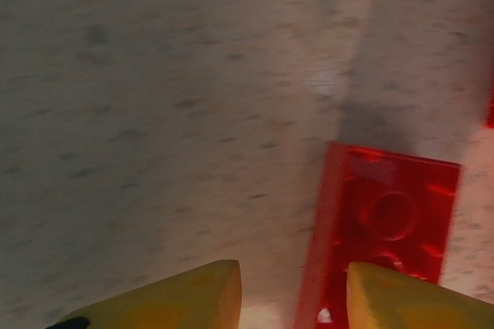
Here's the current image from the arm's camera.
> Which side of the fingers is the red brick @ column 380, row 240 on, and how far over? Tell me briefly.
I'd say 2.2 centimetres right.
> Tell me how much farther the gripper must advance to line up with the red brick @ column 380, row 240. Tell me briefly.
Roughly 0.5 centimetres.
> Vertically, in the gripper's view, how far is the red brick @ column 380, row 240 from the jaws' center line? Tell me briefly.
Just 0.9 centimetres up.
